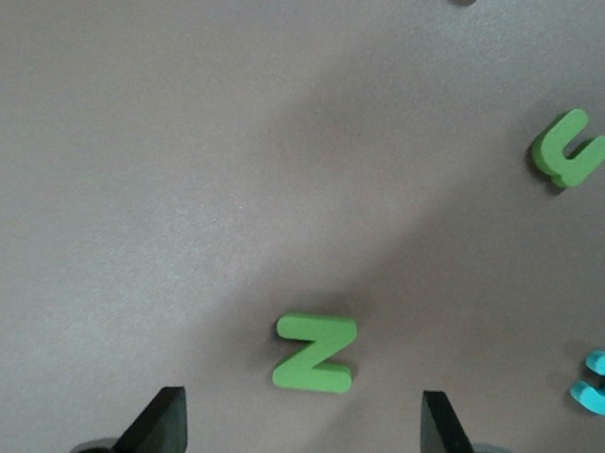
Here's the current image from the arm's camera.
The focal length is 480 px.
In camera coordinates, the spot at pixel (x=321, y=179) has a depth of 190 mm.
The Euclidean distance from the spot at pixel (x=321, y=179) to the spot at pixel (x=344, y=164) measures 11 mm.
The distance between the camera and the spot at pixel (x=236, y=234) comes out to 194 mm.
